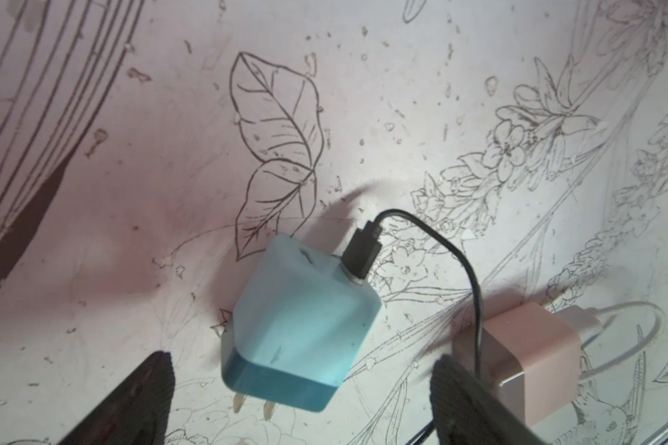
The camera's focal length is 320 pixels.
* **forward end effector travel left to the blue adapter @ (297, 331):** 0.9 cm
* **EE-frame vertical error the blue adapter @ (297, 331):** Up: 0.6 cm
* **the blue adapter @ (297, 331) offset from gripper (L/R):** Left: 0.2 cm
